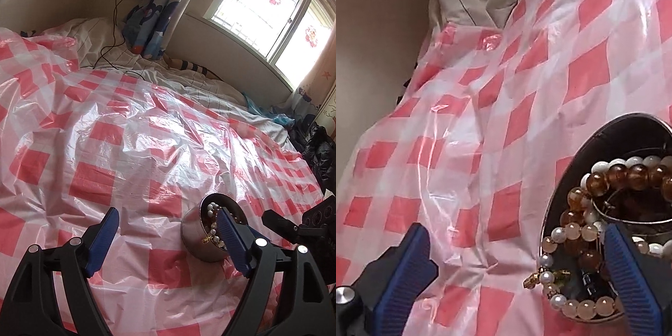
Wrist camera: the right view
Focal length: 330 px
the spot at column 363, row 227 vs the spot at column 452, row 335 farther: The spot at column 363, row 227
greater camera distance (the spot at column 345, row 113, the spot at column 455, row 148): The spot at column 345, row 113
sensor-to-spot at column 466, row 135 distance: 51.4 cm
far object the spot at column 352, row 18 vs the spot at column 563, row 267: The spot at column 352, row 18
